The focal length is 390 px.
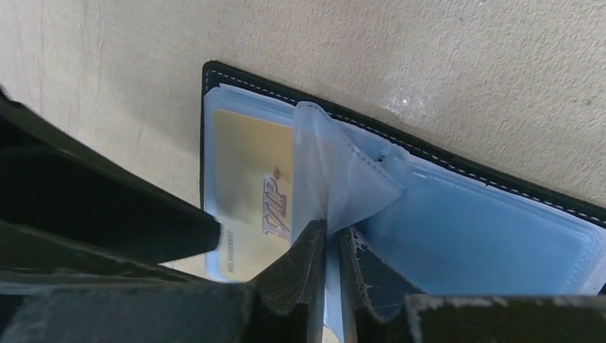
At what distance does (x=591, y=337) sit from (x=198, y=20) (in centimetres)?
15.5

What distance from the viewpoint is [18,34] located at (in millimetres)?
227

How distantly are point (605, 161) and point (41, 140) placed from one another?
0.502ft

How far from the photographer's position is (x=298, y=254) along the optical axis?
0.338 feet

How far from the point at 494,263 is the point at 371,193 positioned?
0.145 ft

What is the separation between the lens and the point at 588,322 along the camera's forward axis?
2.9 centimetres

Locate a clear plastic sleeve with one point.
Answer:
(345, 180)

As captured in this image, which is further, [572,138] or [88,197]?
[88,197]

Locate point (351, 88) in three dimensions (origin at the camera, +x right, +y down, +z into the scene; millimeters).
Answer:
(16, -27, 128)

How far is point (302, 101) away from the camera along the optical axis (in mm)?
137

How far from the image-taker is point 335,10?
12.0 cm

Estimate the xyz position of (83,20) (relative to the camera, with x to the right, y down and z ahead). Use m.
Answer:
(-0.103, -0.071, 0.191)

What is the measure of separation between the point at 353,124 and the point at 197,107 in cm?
7.5

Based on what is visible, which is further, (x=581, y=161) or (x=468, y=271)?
(x=468, y=271)

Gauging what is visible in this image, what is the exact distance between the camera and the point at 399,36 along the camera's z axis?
113 mm

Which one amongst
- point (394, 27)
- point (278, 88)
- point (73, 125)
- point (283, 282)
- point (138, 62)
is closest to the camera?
point (283, 282)

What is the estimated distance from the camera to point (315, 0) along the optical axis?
0.402ft

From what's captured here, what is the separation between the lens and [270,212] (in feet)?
0.528
